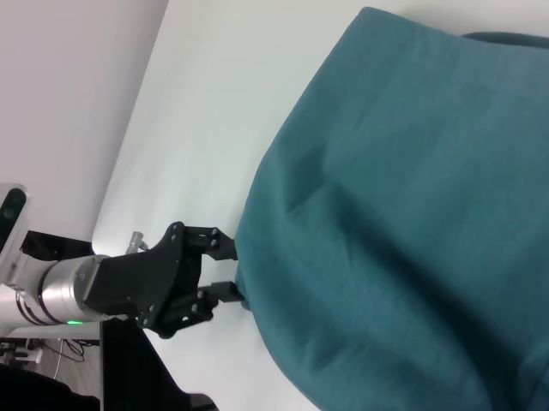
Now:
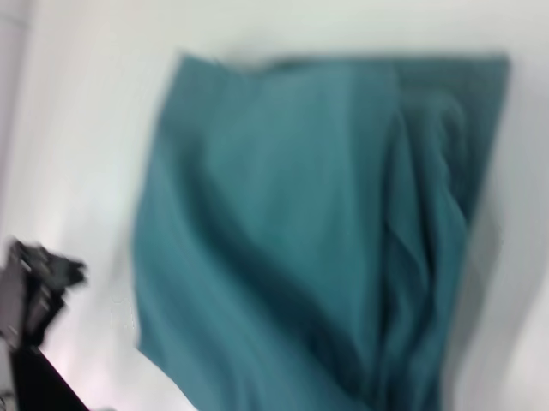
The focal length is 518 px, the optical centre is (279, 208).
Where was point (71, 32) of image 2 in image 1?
out of view
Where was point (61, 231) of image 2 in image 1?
[164, 191]
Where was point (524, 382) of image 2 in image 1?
out of view
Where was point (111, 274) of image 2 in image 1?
hidden
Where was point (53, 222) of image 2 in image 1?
[157, 181]
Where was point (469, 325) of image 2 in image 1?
out of view
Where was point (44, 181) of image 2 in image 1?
[151, 138]
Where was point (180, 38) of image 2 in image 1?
out of view
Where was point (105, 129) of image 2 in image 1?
[223, 89]
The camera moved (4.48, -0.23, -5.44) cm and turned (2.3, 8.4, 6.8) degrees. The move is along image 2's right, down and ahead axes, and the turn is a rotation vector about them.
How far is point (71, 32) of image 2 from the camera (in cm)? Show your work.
Match in image 1: out of view, so can't triangulate
Depth: about 71.9 cm
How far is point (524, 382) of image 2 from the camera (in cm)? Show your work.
Match in image 1: out of view, so can't triangulate
Depth: about 23.6 cm
